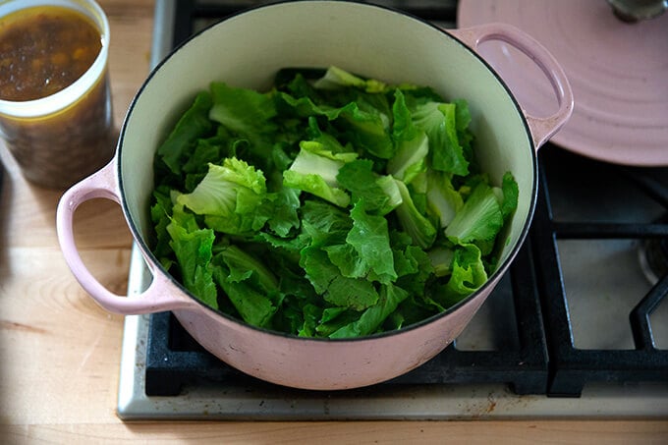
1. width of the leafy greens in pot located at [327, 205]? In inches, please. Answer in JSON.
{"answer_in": 9}
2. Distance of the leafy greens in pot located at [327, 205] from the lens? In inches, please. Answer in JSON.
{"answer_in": 31}
